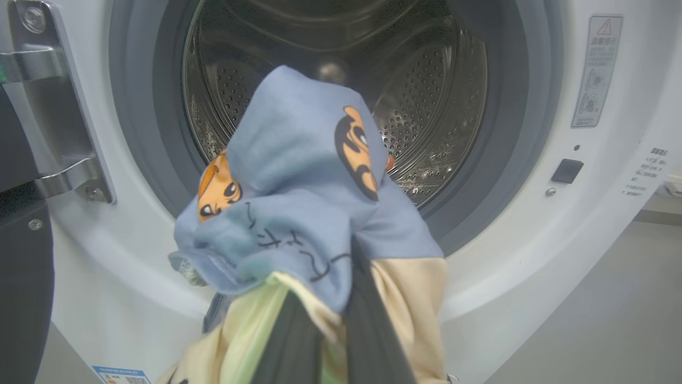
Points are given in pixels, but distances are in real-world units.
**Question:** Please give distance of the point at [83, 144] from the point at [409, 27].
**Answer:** 473 millimetres

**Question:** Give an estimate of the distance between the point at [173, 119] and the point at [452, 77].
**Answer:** 467 millimetres

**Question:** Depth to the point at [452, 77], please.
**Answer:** 486 millimetres

